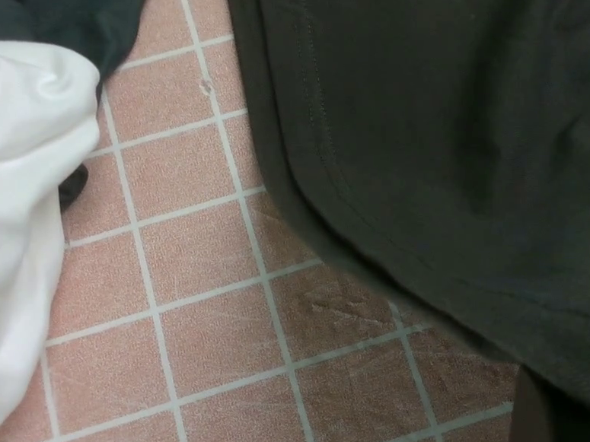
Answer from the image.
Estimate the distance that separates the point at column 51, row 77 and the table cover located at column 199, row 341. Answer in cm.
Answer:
11.6 cm.
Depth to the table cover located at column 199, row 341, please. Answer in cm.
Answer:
28.1 cm.
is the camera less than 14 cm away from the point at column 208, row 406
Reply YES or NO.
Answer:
NO.
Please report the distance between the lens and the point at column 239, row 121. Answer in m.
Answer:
0.313 m.
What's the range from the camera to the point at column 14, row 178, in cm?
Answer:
24.7 cm.
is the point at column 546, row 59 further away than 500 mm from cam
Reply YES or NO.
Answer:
NO.
